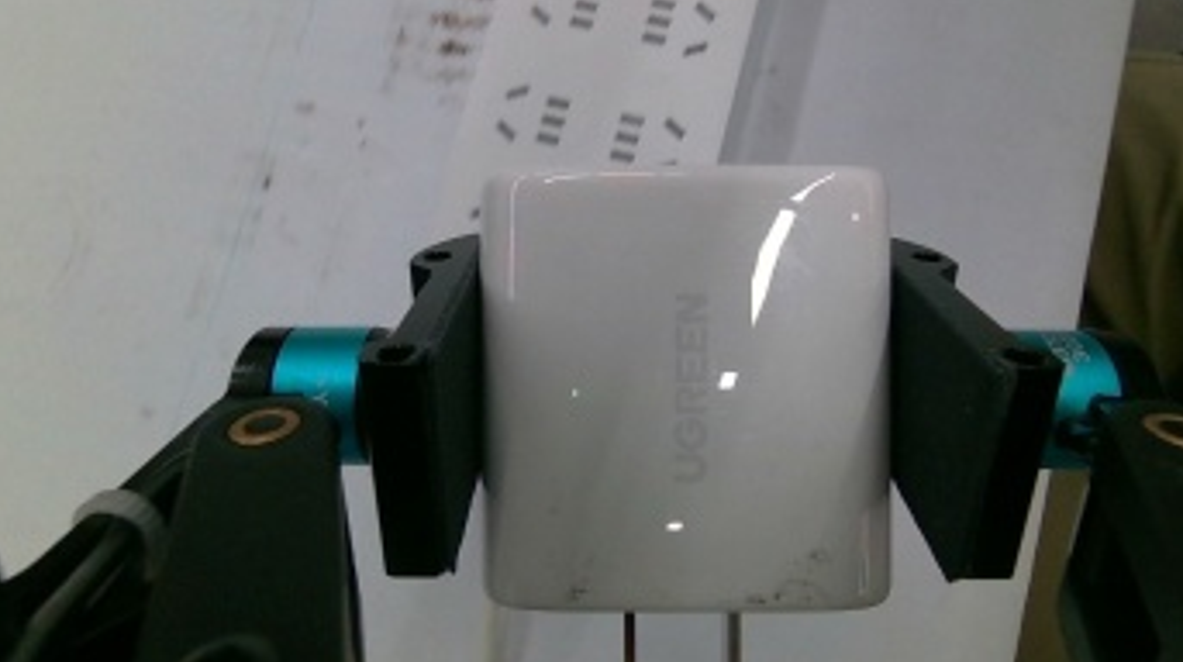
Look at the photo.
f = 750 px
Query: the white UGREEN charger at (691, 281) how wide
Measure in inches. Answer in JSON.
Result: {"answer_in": 1.8}
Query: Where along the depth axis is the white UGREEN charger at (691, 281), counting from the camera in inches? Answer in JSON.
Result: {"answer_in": 3.4}
